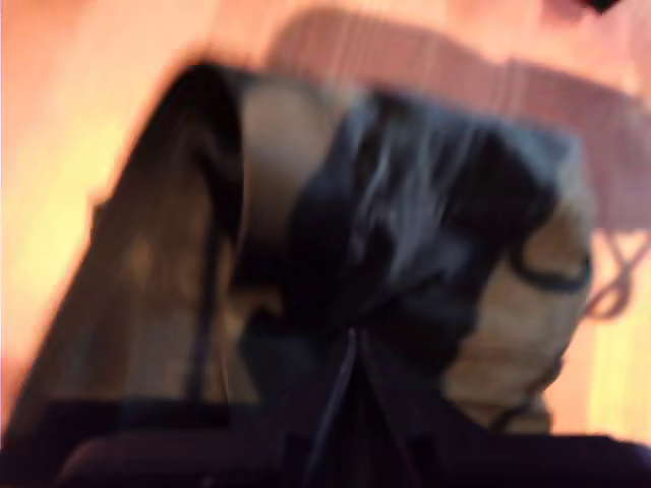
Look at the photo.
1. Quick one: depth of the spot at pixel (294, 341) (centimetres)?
approx. 15.7 cm
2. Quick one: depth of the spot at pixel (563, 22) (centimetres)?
approx. 22.2 cm
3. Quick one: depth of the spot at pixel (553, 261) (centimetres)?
approx. 17.7 cm
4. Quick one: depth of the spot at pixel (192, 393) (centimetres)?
approx. 14.7 cm
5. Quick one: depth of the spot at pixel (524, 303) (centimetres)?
approx. 17.2 cm
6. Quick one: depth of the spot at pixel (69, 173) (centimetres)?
approx. 16.3 cm
